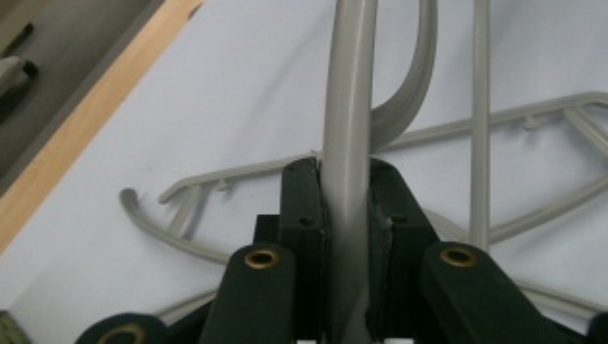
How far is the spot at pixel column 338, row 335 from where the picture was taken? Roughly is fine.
0.08 meters
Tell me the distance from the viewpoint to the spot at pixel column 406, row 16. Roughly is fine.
0.37 meters
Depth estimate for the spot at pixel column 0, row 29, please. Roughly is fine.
1.19 meters
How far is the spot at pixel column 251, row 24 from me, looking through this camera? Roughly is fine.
0.43 meters
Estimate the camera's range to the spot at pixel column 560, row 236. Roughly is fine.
0.25 meters
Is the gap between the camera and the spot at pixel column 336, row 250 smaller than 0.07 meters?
no
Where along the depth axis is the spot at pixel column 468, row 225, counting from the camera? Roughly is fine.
0.27 meters
